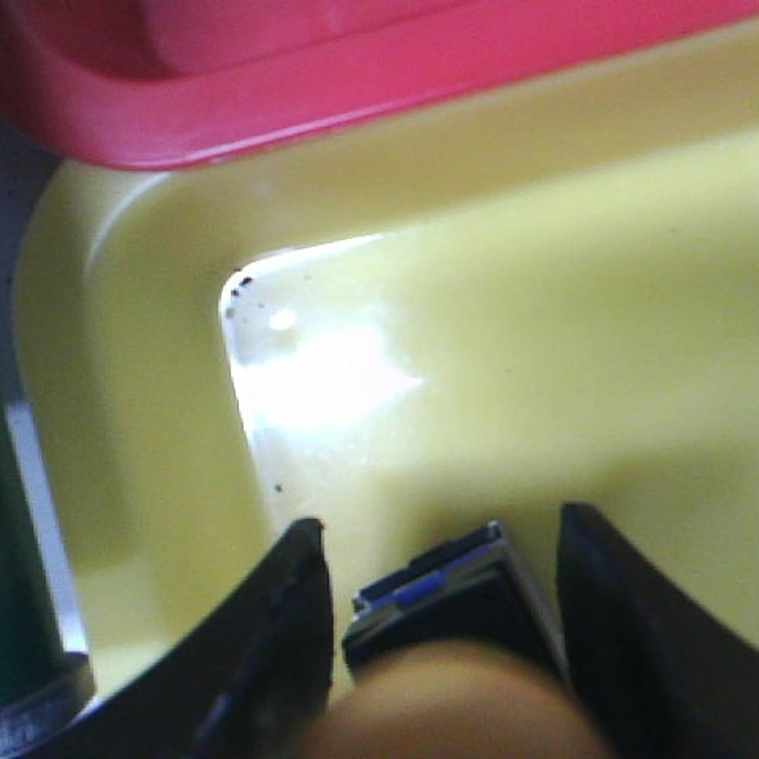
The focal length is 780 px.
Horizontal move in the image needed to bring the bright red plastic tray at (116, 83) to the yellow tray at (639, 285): right.
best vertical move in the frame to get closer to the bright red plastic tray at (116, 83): up
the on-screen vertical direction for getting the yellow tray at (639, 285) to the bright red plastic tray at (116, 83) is up
